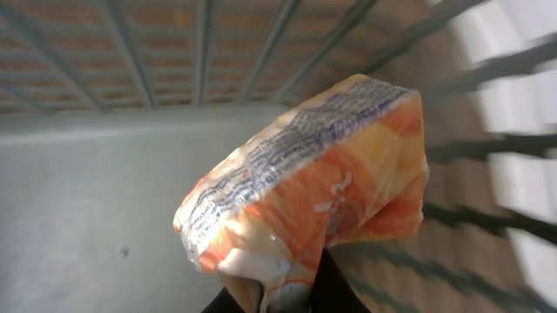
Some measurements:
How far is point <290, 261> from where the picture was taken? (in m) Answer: 0.065 metres.
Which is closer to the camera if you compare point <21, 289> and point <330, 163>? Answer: Point <330, 163>.
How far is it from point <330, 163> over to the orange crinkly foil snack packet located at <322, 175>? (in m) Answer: 0.004 metres.
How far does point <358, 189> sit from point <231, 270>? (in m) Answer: 0.040 metres.
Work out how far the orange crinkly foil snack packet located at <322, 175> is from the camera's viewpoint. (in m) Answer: 0.076 metres.
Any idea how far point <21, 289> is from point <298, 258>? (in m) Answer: 0.263 metres.
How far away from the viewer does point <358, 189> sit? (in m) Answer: 0.080 metres.
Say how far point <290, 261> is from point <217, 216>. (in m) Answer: 0.021 metres.
